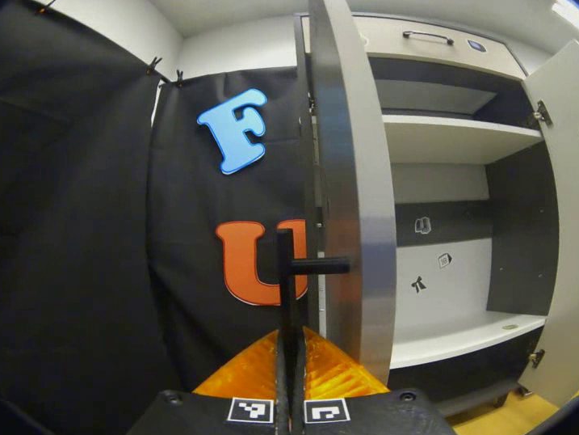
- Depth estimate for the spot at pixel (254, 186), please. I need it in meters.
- 0.775m
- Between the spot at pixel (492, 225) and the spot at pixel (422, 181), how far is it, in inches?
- 9.5in
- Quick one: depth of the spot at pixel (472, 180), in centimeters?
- 52.7cm
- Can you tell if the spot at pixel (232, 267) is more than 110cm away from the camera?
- nope
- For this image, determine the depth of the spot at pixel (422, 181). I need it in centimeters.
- 55.0cm
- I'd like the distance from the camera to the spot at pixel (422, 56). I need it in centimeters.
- 29.6cm
